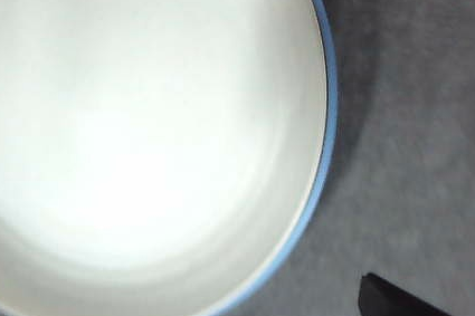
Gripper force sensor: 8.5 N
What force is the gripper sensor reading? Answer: The gripper force sensor reads 8.5 N.
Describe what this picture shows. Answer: A round white dish with a blue rim sits on a dark grey surface, with a dark pointed object, likely a gripper finger, at the bottom edge.
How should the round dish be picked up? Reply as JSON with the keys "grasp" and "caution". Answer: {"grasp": "pinch the rim with one finger inside and one outside", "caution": "grip gently and keep it level, as it may be breakable"}
If I wanted my jaws lined up with the blue plate at (x=322, y=117), how far would I slide sideways? Report lengths in centimeters. Answer: right: 5.2 centimeters
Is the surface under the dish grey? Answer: Yes, it's grey.
Tell me the sideways offset of the white plate at (x=93, y=117) relative to the end effector. Report lengths in centimeters. Answer: left: 3.9 centimeters
